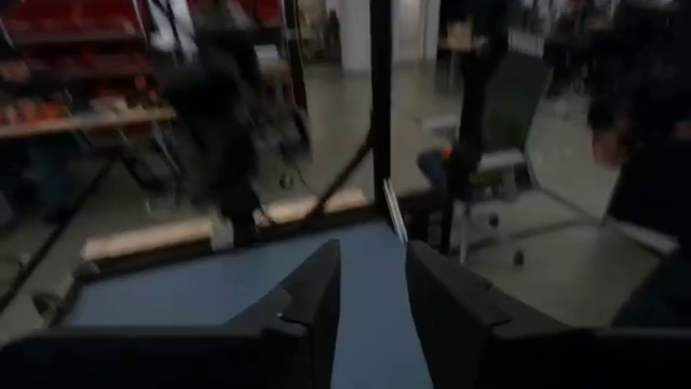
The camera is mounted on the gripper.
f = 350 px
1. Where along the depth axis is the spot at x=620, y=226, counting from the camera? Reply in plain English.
Its depth is about 2.22 metres.
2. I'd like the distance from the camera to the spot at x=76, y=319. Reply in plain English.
About 0.69 metres.
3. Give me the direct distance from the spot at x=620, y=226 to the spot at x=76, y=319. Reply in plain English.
Roughly 2.75 metres in a straight line.
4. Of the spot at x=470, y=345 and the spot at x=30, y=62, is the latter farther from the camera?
Yes
